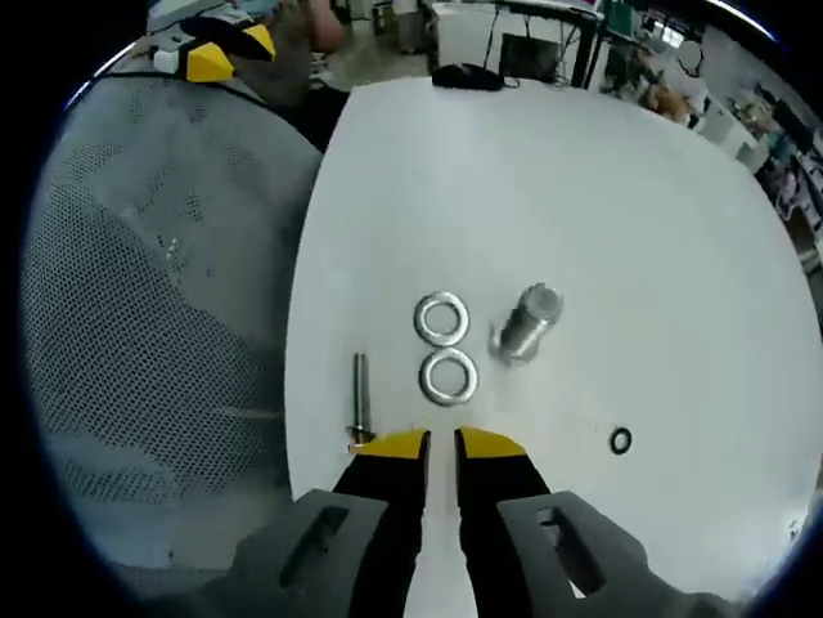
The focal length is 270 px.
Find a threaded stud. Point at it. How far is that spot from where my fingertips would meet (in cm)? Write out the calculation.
Where the fingertips would meet: pixel (451, 420), depth: about 12.8 cm
Threaded stud: pixel (526, 323), depth: about 11.4 cm
Ahead = object depth - fingertip depth = 11.4 - 12.8 = -1.4 cm
Right of the fingertips: about 3.2 cm
Down from the fingertips: about -4.9 cm
Distance = sqrt(ahead^2 + right^2 + down^2) = sqrt((-1.4)^2 + 3.2^2 + (-4.9)^2) = 6.0 cm
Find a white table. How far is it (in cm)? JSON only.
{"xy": [542, 169], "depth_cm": 23.2}
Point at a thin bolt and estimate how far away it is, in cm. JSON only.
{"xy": [360, 402], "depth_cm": 16.1}
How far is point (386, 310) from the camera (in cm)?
18.6
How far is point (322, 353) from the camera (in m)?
0.18
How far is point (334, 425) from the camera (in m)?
0.16
